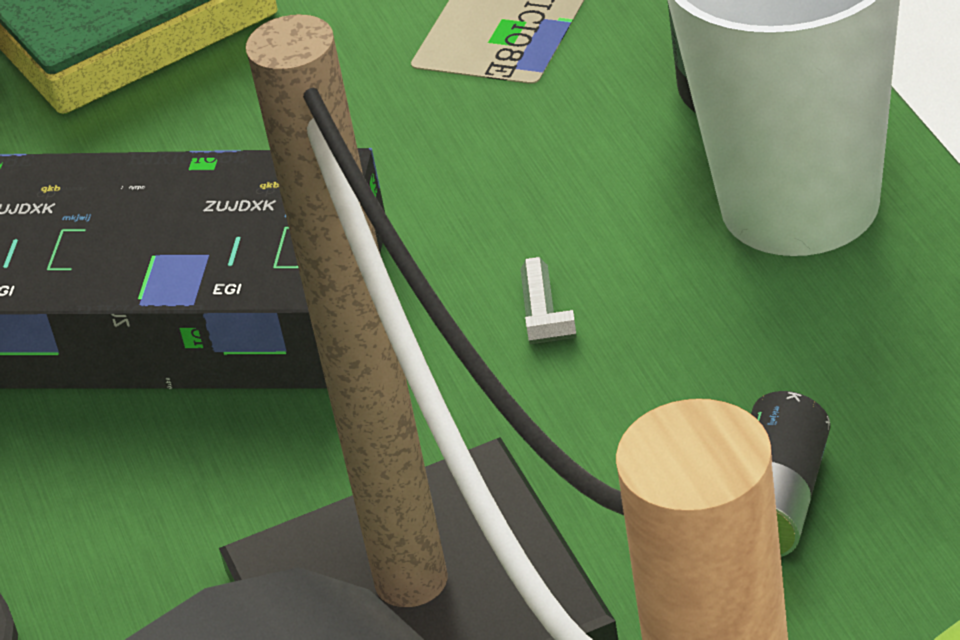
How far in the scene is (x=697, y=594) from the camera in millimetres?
497

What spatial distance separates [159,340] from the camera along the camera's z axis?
95.1 centimetres

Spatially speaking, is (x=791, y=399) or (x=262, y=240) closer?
(x=791, y=399)

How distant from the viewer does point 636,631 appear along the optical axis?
2.813 feet

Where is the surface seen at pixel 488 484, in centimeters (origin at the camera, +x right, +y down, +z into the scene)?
(0.3, 5.3, 89.1)

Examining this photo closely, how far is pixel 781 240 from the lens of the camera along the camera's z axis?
3.182 feet

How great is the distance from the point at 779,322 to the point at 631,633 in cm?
14.6

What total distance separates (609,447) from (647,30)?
0.748ft

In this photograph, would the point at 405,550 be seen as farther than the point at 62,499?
No

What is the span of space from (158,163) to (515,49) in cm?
16.2

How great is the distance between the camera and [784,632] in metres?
0.52

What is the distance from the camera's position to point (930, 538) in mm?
869

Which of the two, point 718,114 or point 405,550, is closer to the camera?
point 405,550

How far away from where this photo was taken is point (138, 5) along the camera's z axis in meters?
1.09

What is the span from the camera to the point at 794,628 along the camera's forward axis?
0.85m

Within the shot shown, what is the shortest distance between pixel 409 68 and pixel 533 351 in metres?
0.17

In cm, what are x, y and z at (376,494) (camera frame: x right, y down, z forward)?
(-3.1, 5.2, 82.4)
